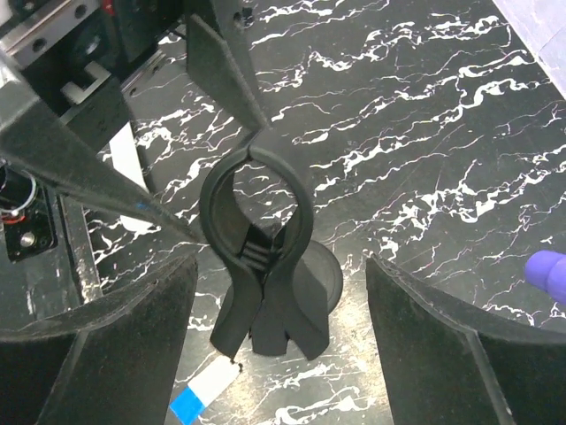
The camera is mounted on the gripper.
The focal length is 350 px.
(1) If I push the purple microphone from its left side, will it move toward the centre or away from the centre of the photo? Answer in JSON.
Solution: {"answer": "away from the centre"}
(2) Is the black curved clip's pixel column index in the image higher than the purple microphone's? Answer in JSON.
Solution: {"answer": "no"}
